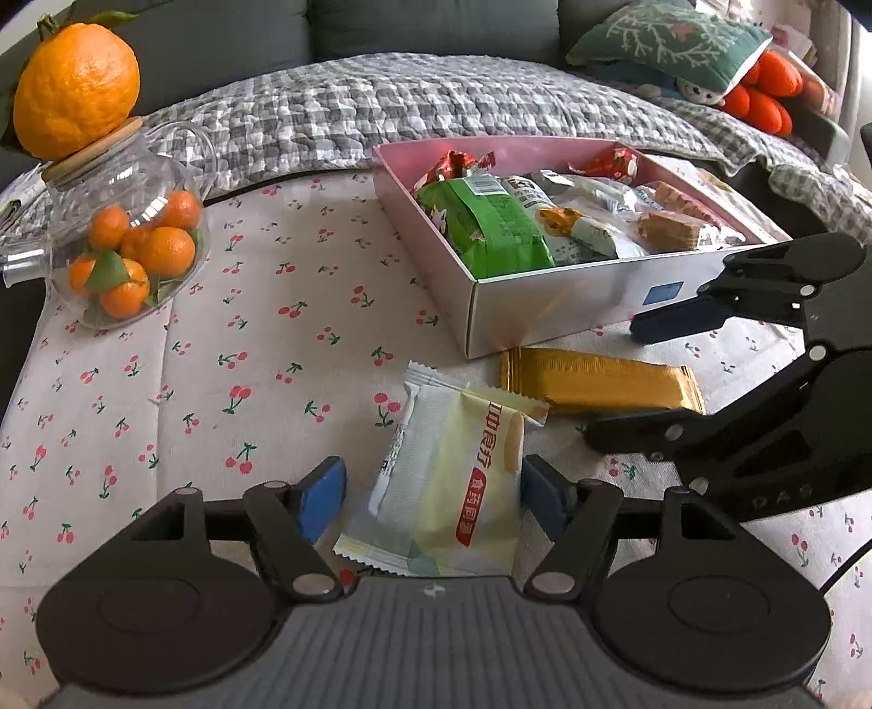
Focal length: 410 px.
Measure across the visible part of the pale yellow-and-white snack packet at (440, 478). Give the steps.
True size ≈ 5.1 cm
Endpoints: (383, 461), (519, 503)
Apparent size = √((519 − 383)² + (503 − 461)²) = 142 px
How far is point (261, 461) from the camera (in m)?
0.165
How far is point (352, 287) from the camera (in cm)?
23.8
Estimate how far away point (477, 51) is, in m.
0.661
